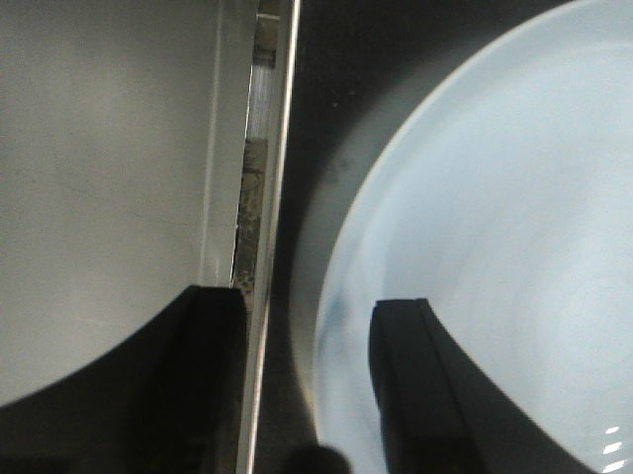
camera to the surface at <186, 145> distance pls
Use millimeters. Roughly 864 millimeters
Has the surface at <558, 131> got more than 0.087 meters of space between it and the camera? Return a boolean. True
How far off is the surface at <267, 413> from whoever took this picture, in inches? Roughly 5.3 inches
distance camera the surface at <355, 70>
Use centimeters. Roughly 12.3 centimeters
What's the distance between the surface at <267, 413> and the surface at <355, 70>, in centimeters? Roughly 9.5 centimeters
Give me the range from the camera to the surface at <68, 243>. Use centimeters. Roughly 85.8 centimeters
